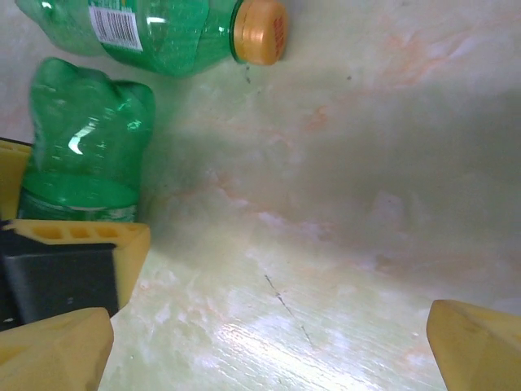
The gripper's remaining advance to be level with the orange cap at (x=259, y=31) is 0.095m.
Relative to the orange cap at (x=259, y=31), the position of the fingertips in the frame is lower.
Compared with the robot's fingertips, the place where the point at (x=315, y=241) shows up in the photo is higher.
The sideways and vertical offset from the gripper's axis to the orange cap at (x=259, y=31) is 0.003m left and 0.080m up.
